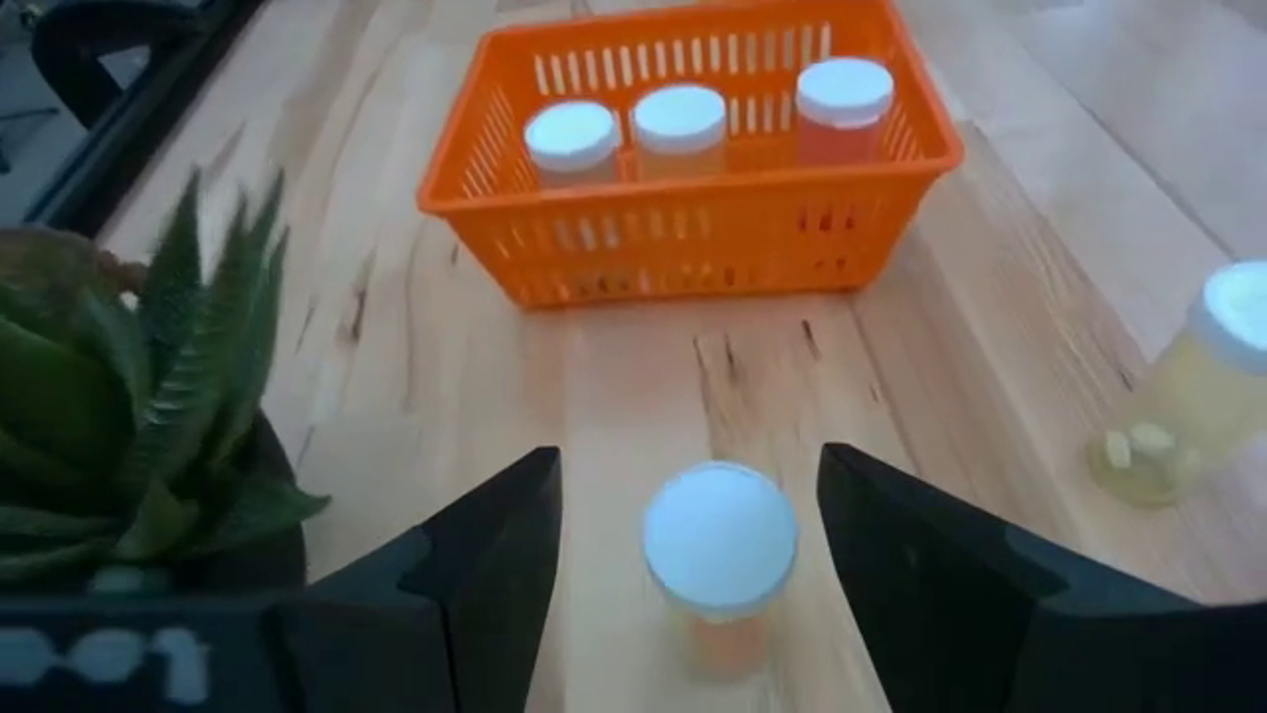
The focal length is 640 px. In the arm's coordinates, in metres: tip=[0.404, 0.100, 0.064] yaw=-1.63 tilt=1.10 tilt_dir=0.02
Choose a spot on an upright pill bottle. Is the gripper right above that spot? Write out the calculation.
Upright pill bottle: pixel (721, 545)
Spot straight below the gripper: (700, 489)
Error right in the picture ~ 0.003 m
Error up in the picture ~ -0.011 m
Picture right, in the arm's axes = (cos(yaw), sin(yaw)) = (cos(-1.63), sin(-1.63)) = (-0.059, -0.998)
Picture up, in the arm's axes = (-sin(yaw), cos(yaw)) = (0.998, -0.059)
Move = error right * picture right + error up * picture up = 0.003 * (-0.059, -0.998) + (-0.011) * (0.998, -0.059) = (-0.011, -0.002) m
Goal = tip + move = (0.404, 0.100) + (-0.011, -0.002) = (0.393, 0.098) m
Distance to move = sqrt((-0.011)**2 + (-0.002)**2) = 0.011 m
Lined up (within 0.02 m)? 0.011 < 0.02, so yes
